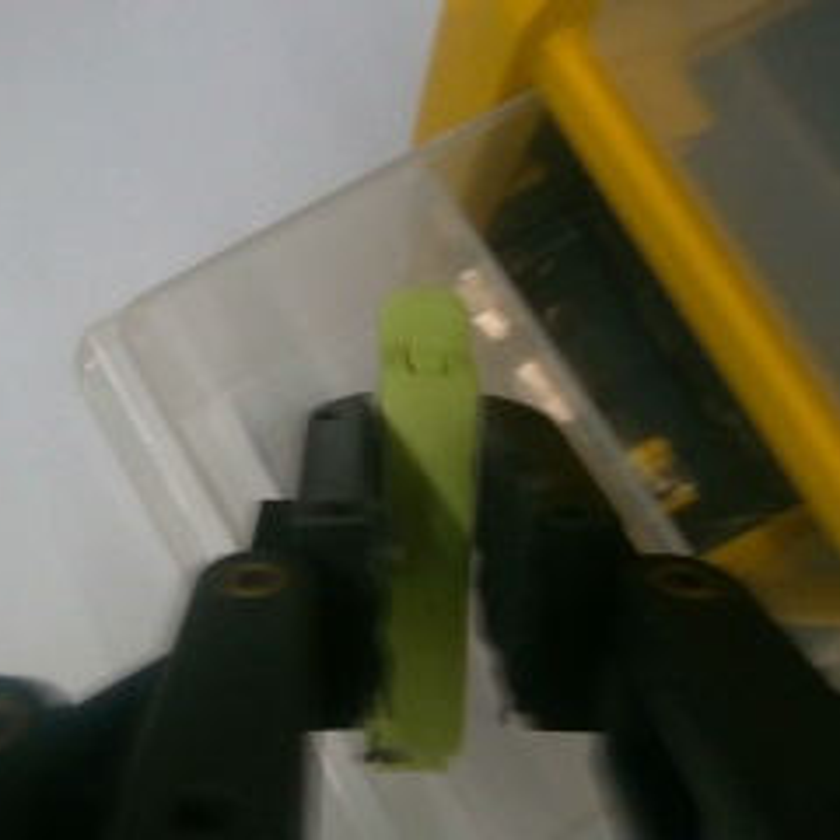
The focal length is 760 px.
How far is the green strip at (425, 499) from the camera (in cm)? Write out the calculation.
Physical size ≈ 5.6 cm
Edges: (418, 768), (431, 289)
Apparent size = sqrt((431 - 418)^2 + (768 - 289)^2) = 479 px
Distance = focal length * physical size / apparent size = 760 * 5.6 / 479 = 8.9 cm
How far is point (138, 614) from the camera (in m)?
0.225
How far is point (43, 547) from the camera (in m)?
0.228
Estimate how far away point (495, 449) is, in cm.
8.4
